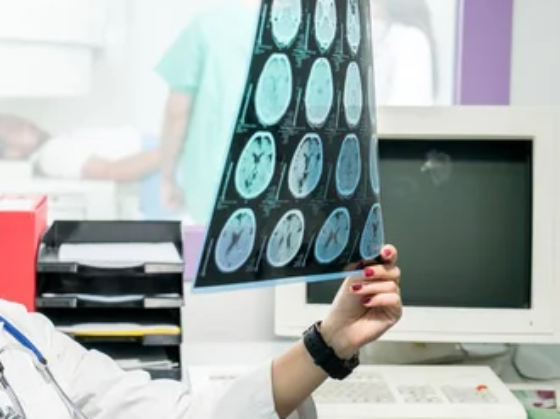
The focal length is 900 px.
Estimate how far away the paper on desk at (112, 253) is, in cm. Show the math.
Edges: (57, 254), (179, 254)
Physical size ≈ 23.1 cm
Size in pixels = 179 − 57 = 122 px
Distance from the camera = focal length × physical size ÷ size in pixels = 900 × 23.1 ÷ 122 = 170.4 cm
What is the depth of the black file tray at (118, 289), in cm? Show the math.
Edges: (157, 220), (157, 378)
Physical size ≈ 29.3 cm
Size in pixels = 378 − 220 = 158 px
Distance from the camera = focal length × physical size ÷ size in pixels = 900 × 29.3 ÷ 158 = 166.9 cm
